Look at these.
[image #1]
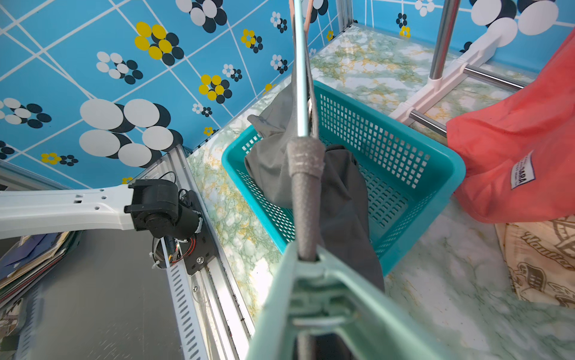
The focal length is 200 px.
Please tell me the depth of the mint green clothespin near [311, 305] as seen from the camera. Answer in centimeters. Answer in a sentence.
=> The camera is 6.0 cm from the mint green clothespin near [311, 305].
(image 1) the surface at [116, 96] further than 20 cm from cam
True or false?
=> True.
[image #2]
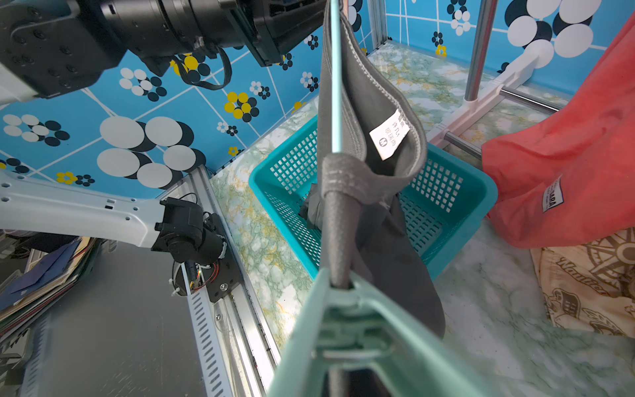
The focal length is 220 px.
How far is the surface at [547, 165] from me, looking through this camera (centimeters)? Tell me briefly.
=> About 32.1 cm.
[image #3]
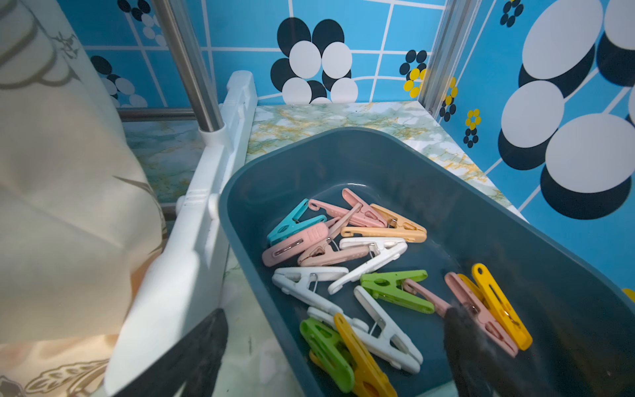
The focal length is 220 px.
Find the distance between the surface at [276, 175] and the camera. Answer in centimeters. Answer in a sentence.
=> I'd say 20.1 cm.
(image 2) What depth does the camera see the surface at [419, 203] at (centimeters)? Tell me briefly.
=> Maybe 42.2 cm.
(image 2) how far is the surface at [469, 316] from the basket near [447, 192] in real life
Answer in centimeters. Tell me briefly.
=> Around 17.2 cm.
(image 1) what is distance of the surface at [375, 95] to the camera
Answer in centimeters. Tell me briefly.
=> Estimated at 51.1 cm.
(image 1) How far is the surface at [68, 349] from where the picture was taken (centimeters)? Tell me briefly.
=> Depth: 40.6 cm.
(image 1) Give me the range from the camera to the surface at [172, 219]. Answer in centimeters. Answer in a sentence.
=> I'd estimate 37.6 cm.
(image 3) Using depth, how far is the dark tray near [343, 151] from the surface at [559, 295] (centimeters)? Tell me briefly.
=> Somewhere around 19.4 cm.
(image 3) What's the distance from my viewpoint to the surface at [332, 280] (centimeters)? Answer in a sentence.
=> It's 18.1 cm away.
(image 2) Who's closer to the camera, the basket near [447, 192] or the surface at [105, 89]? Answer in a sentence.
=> The basket near [447, 192] is the nearer one.
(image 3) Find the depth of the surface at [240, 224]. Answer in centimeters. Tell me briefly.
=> Somewhere near 17.3 cm.
